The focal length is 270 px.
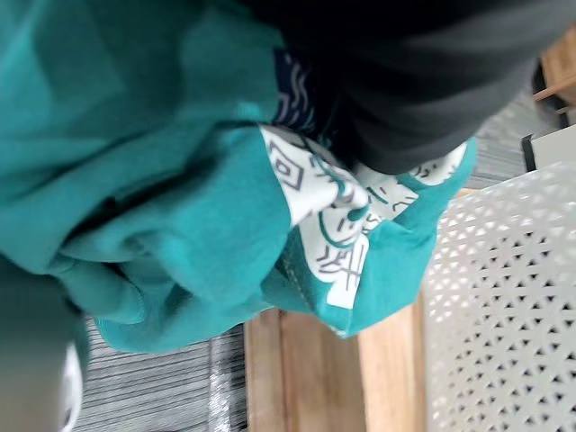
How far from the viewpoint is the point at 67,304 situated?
0.301 ft

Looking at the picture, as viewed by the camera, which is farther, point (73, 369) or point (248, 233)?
point (73, 369)

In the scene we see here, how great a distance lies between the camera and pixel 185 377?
61.3cm

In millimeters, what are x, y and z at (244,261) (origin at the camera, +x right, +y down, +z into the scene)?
(-12, 9, 63)

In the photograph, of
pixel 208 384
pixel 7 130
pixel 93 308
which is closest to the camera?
pixel 7 130

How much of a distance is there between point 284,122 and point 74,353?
0.11 meters

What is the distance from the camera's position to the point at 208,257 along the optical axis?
61 mm

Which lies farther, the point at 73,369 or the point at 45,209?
the point at 73,369

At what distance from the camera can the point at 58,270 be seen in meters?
0.07

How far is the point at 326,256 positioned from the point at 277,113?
0.04 meters

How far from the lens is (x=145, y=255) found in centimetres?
6.7

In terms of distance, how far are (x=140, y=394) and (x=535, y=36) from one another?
749 millimetres

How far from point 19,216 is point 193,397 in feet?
2.31

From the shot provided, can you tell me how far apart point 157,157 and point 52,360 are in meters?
0.09

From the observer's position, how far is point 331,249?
76mm

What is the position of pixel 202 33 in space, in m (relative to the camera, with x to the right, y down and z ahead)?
(-0.018, -0.037, 0.053)

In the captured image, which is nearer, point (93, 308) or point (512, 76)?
point (512, 76)

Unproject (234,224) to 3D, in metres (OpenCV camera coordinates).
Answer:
(-0.014, 0.000, 0.061)

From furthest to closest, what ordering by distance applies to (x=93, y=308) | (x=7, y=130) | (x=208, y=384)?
(x=208, y=384)
(x=93, y=308)
(x=7, y=130)

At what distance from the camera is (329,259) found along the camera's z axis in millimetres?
77

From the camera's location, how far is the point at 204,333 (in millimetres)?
114

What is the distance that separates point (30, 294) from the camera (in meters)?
0.08

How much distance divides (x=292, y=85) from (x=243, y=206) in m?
0.03
